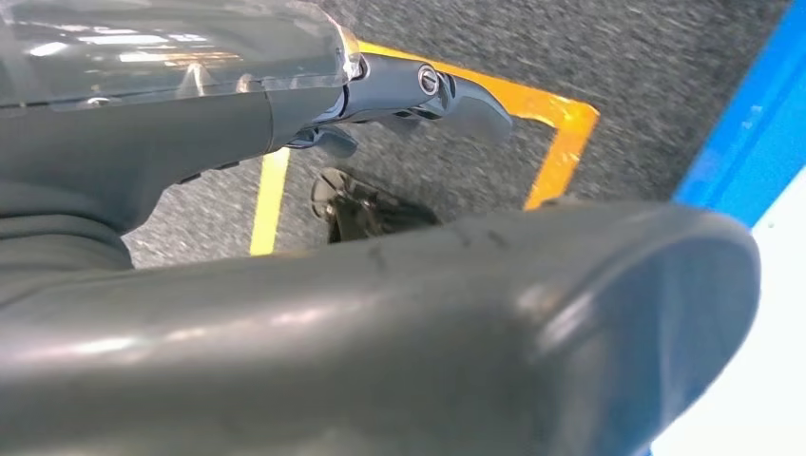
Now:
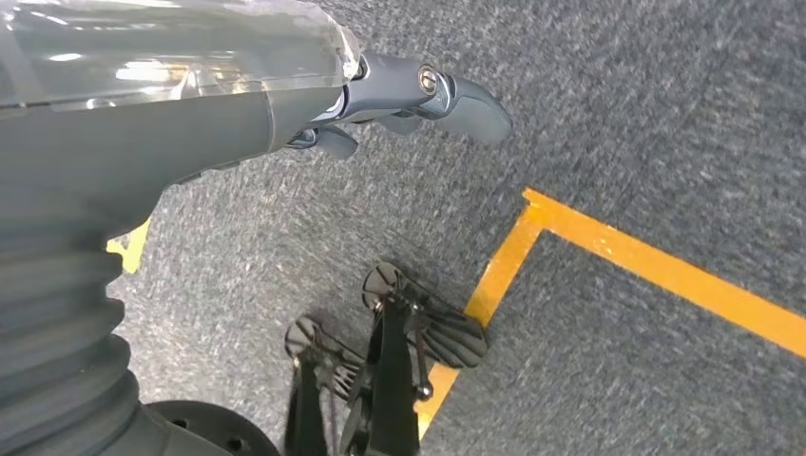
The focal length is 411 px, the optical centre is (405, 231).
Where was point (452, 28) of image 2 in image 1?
out of view
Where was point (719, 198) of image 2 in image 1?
out of view
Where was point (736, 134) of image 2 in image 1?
out of view
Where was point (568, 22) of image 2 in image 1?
out of view
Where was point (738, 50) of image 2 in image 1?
out of view
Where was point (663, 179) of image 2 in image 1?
out of view
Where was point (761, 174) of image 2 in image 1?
out of view
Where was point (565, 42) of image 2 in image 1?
out of view
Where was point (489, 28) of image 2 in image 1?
out of view
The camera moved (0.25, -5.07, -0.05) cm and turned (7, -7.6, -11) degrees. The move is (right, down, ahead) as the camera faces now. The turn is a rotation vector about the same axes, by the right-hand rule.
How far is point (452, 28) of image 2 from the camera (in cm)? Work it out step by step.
Same point in image 1: out of view, so can't triangulate
Estimated depth ≈ 16.6 cm
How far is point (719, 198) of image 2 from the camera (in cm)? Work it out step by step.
Same point in image 1: out of view, so can't triangulate
Estimated depth ≈ 14.0 cm
